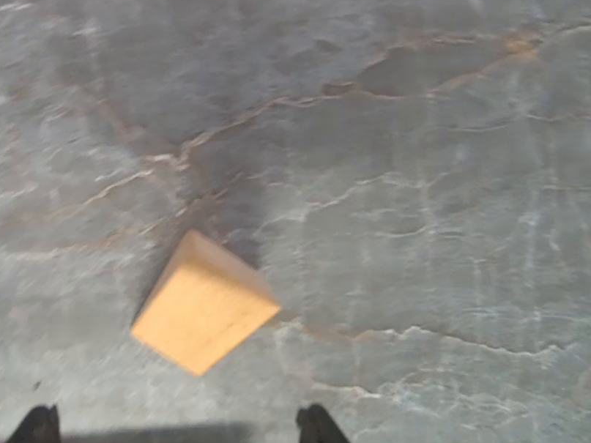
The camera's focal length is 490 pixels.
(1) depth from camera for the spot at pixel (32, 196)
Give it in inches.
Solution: 6.2 in
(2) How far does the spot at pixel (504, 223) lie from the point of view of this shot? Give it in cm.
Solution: 20.2 cm
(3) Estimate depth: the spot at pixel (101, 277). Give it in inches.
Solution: 6.6 in
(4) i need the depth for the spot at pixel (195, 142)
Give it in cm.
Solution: 17.0 cm
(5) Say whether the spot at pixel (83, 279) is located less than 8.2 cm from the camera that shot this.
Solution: no
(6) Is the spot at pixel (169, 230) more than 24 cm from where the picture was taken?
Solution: no
